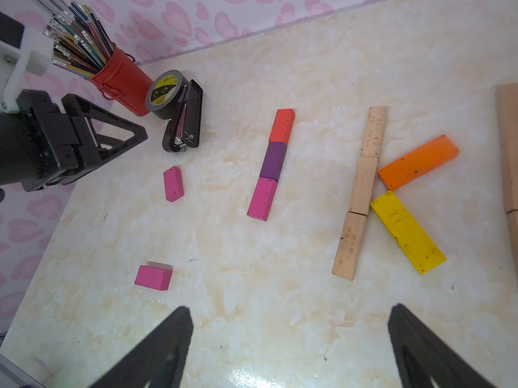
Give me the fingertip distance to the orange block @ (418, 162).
The orange block @ (418, 162) is 0.256 meters away.
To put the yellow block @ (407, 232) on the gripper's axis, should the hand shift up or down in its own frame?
To aim directly at the yellow block @ (407, 232), the end effector must shift, in its own frame, down.
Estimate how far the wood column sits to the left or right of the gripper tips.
0.096 meters to the right to line up with the wood column.
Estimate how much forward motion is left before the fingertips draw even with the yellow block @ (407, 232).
Approx. 0.144 meters.
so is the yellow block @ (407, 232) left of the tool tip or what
Nope
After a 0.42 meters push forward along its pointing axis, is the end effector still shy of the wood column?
Nope
